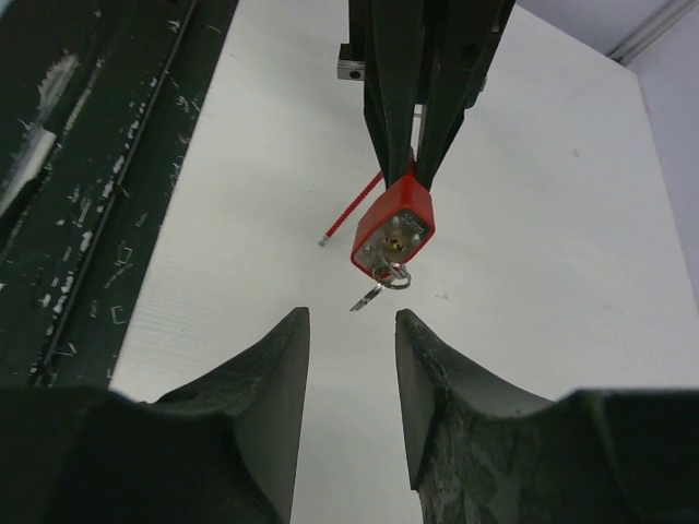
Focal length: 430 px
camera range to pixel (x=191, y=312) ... 0.323 m
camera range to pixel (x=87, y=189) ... 0.323 m
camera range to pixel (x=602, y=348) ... 0.494 m
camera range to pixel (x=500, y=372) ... 0.421 m
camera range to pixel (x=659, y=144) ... 0.728 m
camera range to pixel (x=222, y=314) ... 0.332 m
